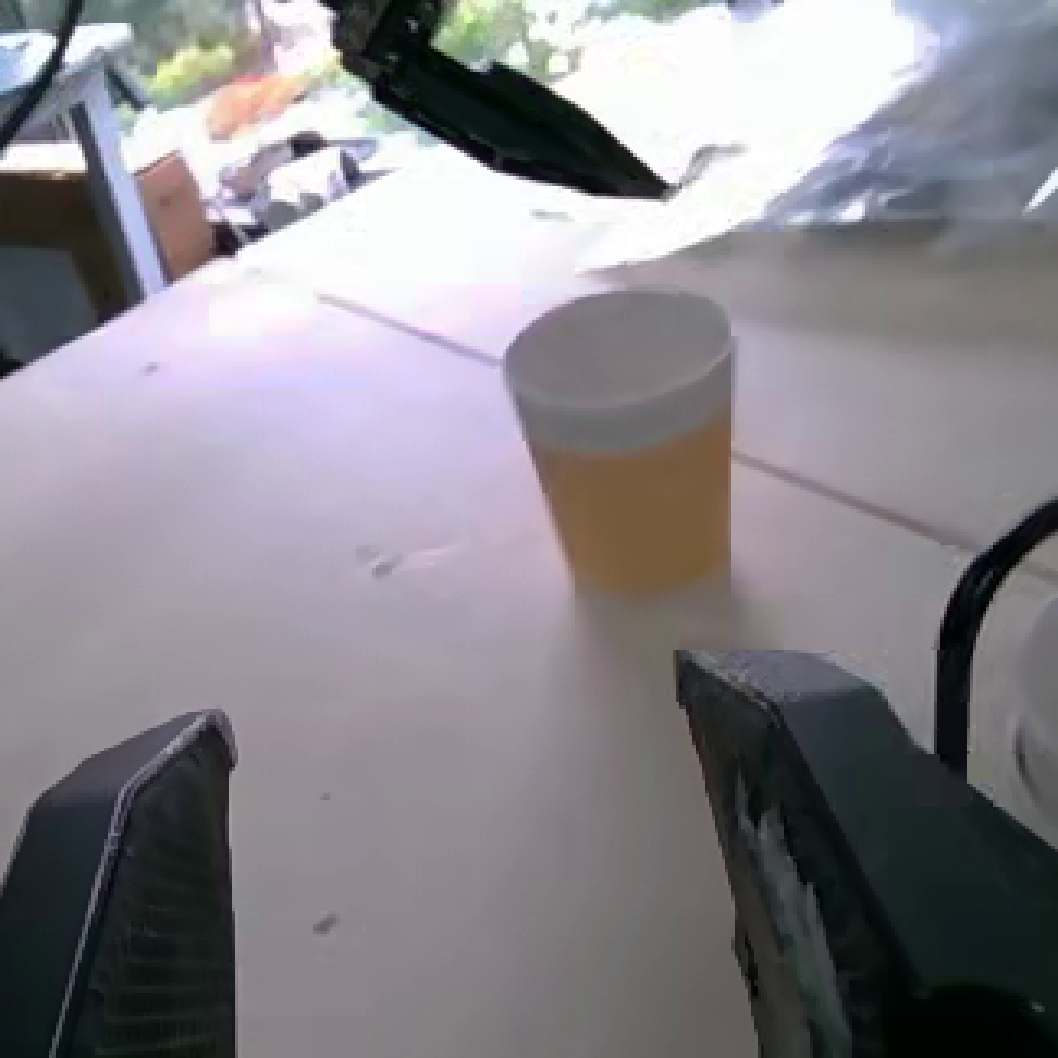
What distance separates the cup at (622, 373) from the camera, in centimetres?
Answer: 40.8
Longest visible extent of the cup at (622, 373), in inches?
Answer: 3.8
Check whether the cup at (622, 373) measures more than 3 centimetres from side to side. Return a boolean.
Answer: true
